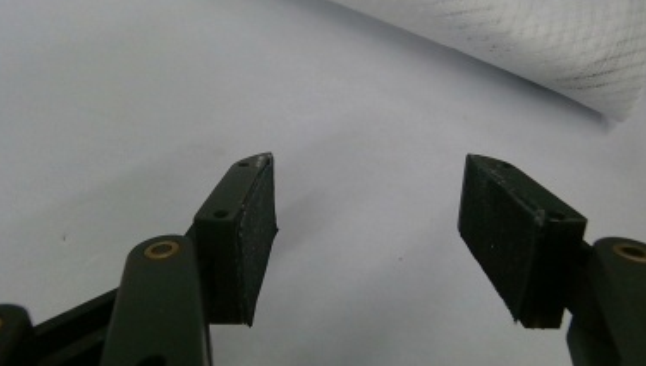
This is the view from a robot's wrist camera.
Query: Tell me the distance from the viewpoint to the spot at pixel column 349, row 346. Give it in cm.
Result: 12.9
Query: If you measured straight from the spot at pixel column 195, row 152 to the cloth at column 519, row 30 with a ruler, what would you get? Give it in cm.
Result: 14.6
